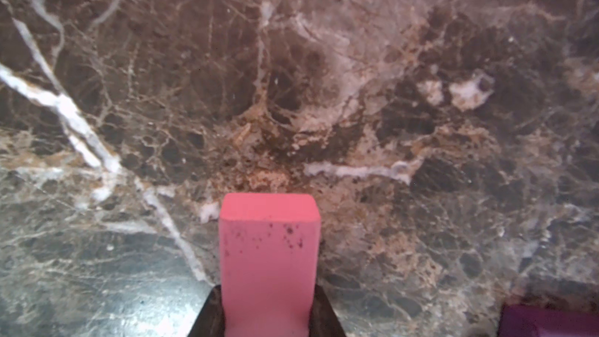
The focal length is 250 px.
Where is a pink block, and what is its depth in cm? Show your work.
Pixel: (270, 225)
Edge pixels: (221, 282), (315, 282)
Size in pixels = 315 − 221 = 94 px
True size ≈ 3.0 cm
Depth = focal length × true size ÷ size in pixels = 250 × 3.0 ÷ 94 = 8.0 cm
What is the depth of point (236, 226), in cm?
7.6
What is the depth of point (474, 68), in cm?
9.6
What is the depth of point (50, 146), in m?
0.097
